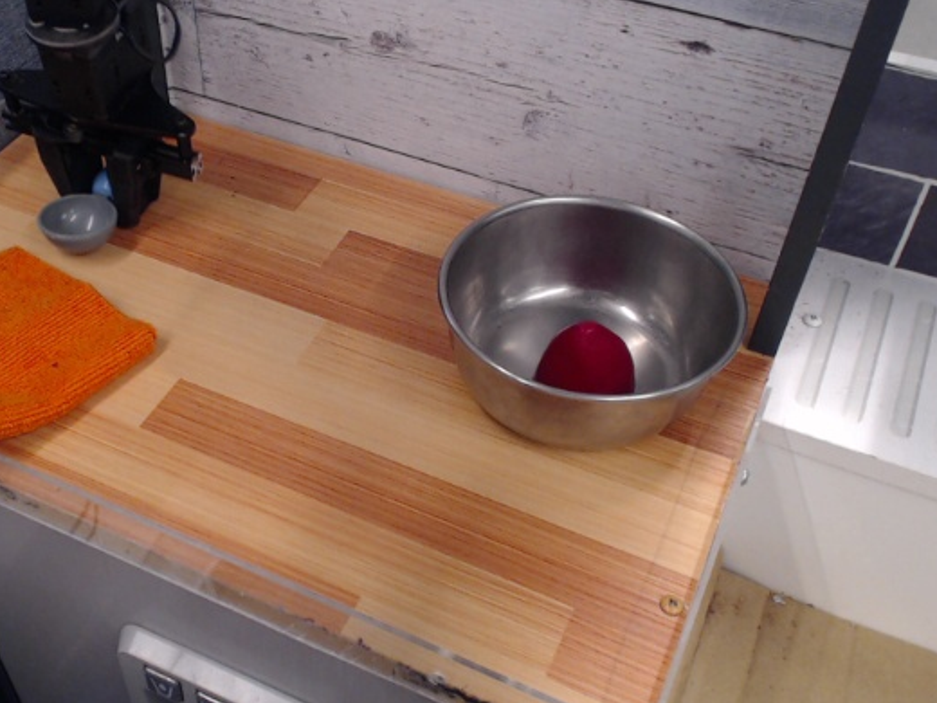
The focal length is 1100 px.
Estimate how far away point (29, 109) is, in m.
0.53
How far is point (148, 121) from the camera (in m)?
0.50
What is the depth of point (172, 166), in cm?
50.8
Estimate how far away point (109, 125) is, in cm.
49.4
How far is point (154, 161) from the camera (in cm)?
51.0
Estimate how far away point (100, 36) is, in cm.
46.0
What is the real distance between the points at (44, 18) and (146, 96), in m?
0.06
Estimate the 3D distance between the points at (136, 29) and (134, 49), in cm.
0.9
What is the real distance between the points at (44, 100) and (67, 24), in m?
0.06
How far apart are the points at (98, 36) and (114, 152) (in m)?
0.07
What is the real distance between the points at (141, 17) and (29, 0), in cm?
5.8
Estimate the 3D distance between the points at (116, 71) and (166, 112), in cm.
2.8
